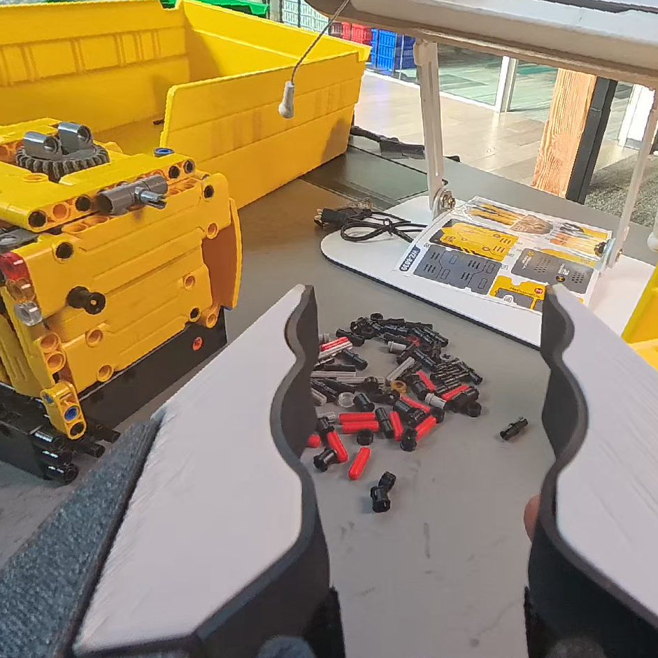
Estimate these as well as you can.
Is pixel (x=137, y=405) less than 53 centimeters away from where the picture was taken?
=> yes
Guess how far pixel (x=598, y=401) is from the lens. In centimeters, please.
=> 9 centimeters
Which one's further back, pixel (x=454, y=357) or pixel (x=601, y=98)?
=> pixel (x=601, y=98)
Let me know how far beyond pixel (x=628, y=425) pixel (x=347, y=362) sits along the viewing direction. In centimeters, please.
=> 21 centimeters
How far away from the viewer does pixel (x=426, y=303) sit, in centimeters?
=> 35 centimeters
